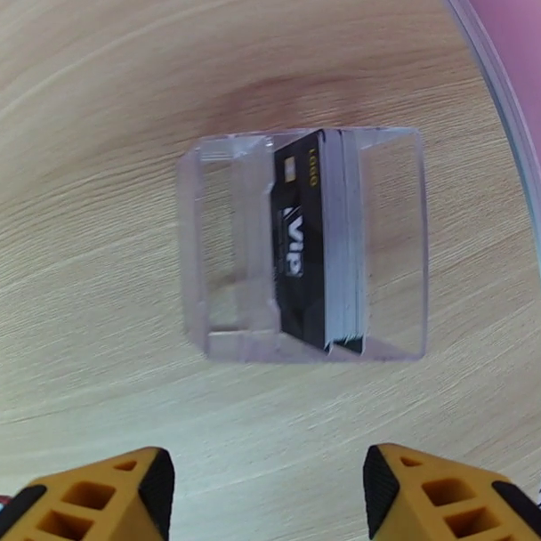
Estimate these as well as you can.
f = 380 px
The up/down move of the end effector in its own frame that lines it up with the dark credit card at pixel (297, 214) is 0.036 m up.
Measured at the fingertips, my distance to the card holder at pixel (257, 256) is 0.138 m.
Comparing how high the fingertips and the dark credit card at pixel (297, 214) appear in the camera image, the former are lower.
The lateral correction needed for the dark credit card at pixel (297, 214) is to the right.
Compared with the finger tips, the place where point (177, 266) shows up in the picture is higher.
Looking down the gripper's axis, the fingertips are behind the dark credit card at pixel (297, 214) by 0.097 m.
